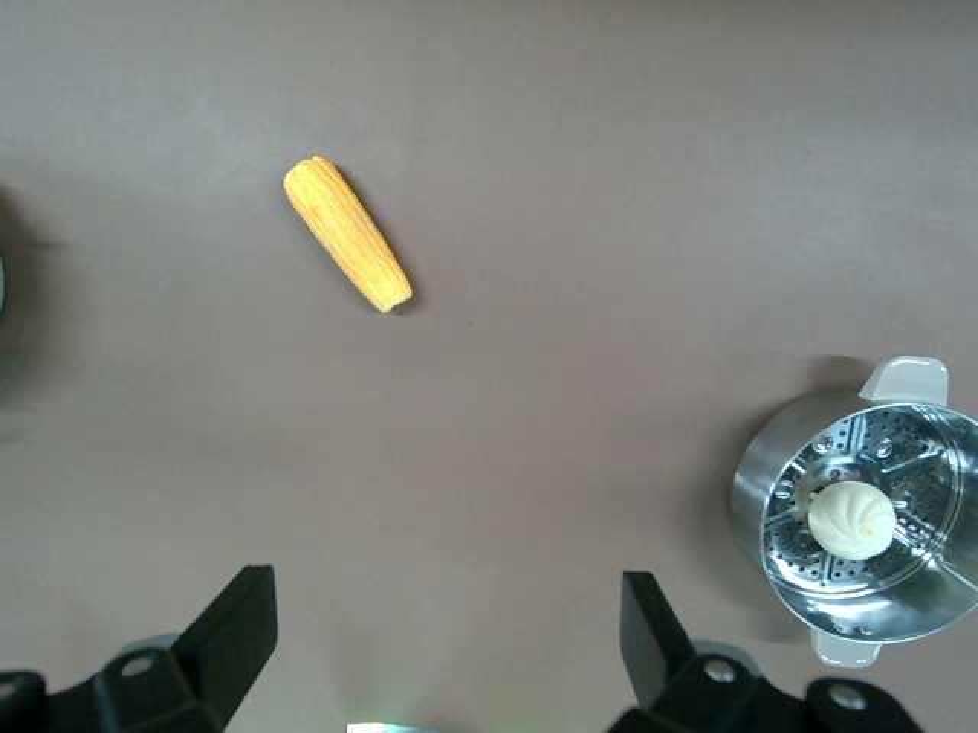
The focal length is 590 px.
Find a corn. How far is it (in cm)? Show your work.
Location: (330, 209)
Edge pixels: (298, 163), (395, 304)
Size in pixels = √((395 - 298)² + (304 - 163)²) = 171 px
Actual size ≈ 15.2 cm
Distance from the camera = focal length × actual size / size in pixels = 590 × 15.2 / 171 = 52.4 cm
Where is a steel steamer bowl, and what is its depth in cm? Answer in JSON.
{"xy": [911, 449], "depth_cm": 58.9}
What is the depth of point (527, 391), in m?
0.601
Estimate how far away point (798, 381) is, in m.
0.590
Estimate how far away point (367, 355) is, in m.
0.600
